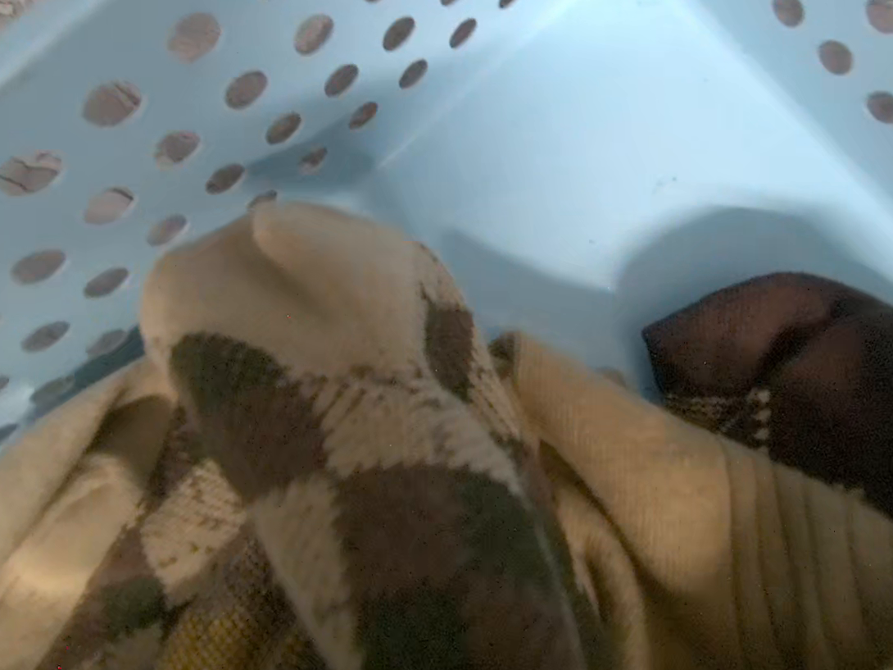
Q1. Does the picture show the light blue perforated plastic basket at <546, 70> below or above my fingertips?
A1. above

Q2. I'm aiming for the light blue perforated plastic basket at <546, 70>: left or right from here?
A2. right

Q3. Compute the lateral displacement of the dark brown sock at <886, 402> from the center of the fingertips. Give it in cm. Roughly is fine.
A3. right by 7 cm

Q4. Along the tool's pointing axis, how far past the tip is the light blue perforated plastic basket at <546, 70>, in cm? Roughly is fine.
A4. approx. 9 cm

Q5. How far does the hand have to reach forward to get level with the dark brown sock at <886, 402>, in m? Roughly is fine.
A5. approx. 0.01 m

